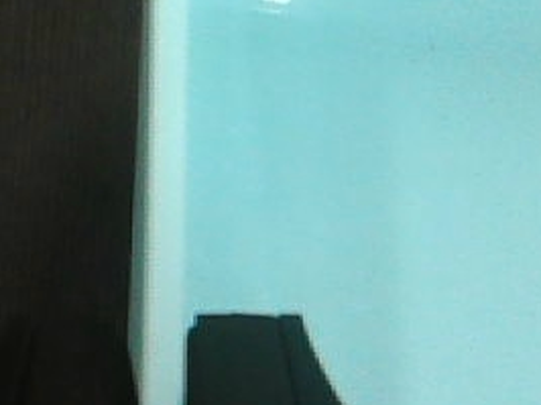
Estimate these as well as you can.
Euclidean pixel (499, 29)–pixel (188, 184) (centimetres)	7.6
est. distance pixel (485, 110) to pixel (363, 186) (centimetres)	3.2
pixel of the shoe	Not found
